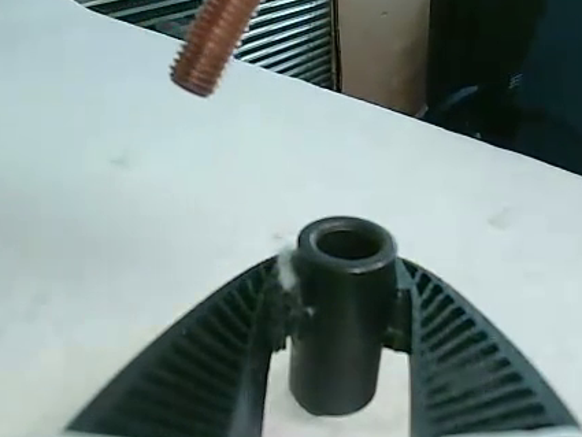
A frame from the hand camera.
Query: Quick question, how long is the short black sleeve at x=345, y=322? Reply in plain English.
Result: Roughly 0.042 metres at its longest.
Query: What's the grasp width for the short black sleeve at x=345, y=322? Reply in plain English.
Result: Roughly 0.021 metres.
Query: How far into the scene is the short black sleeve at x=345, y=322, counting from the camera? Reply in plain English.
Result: Maybe 0.117 metres.
